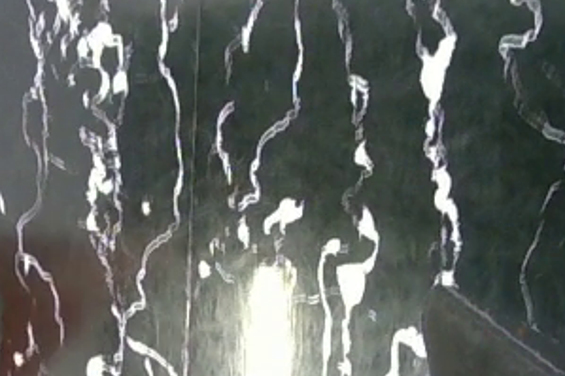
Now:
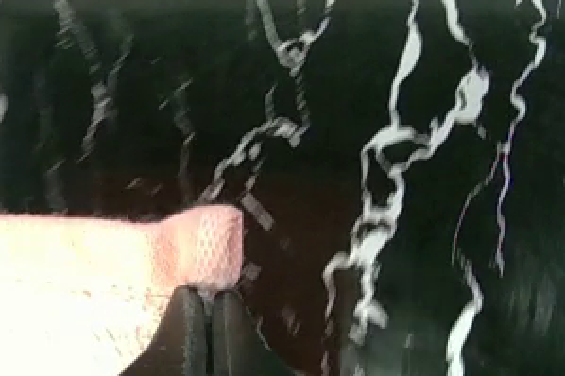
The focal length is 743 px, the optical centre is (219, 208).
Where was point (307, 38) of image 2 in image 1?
out of view
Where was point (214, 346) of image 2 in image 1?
on the gripper
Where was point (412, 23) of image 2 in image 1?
out of view
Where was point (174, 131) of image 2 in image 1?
out of view
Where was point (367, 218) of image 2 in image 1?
out of view
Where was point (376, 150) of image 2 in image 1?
out of view
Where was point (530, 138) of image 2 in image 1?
out of view
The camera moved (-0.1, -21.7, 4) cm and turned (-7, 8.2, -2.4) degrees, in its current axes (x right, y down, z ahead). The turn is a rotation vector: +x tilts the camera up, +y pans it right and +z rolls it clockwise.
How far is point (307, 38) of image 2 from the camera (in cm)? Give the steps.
Same point in image 1: out of view, so can't triangulate
Depth ~ 30.4 cm
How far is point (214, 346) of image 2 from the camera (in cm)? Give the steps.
Same point in image 1: it moves with the camera, so can't triangulate
Depth ~ 11.1 cm
